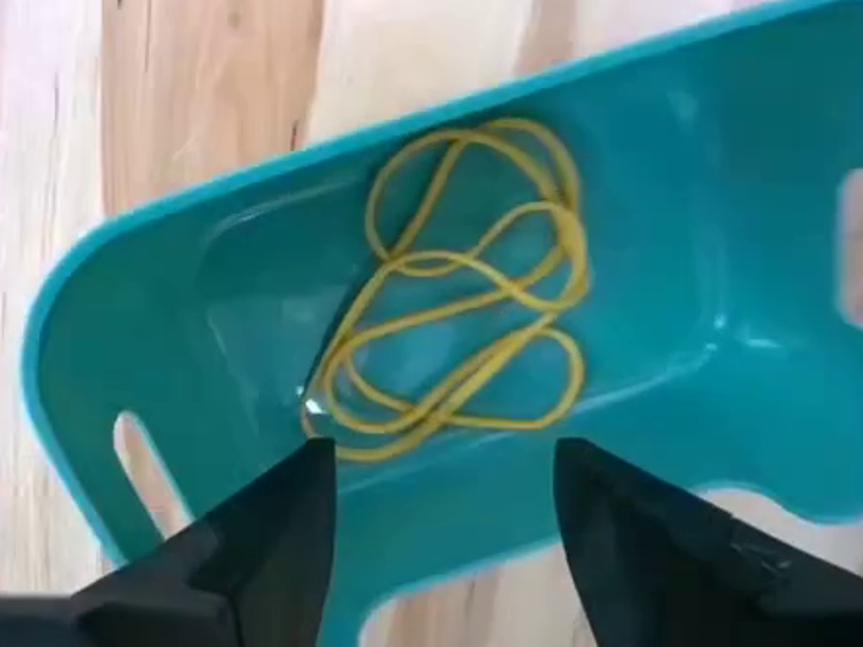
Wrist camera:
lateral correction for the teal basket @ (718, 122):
right
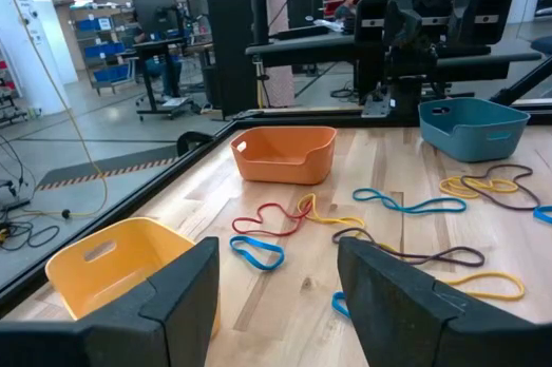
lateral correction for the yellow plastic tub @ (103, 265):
left
